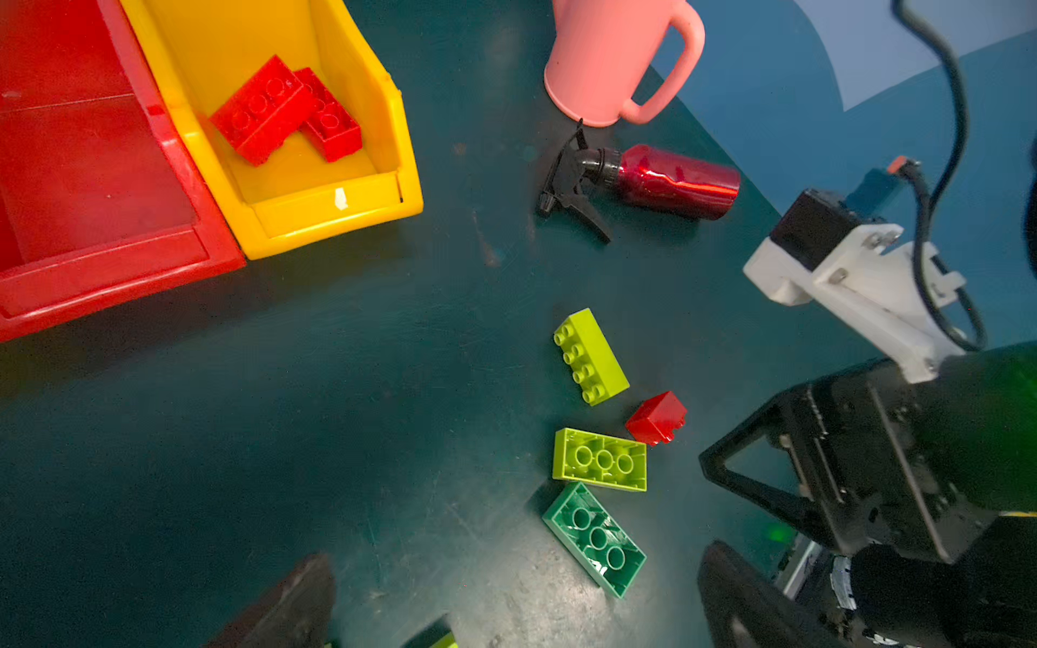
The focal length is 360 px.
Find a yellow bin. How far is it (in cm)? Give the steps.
Position in the image: (293, 201)
Edges: (184, 143), (377, 60)
Apparent size = √((377 − 184)² + (143 − 60)²) = 210 px
True size ≈ 11.8 cm
Distance = focal length × true size / apparent size = 360 × 11.8 / 210 = 20.2 cm
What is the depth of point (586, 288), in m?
0.318
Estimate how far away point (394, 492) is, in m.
0.230
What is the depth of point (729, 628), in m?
0.079
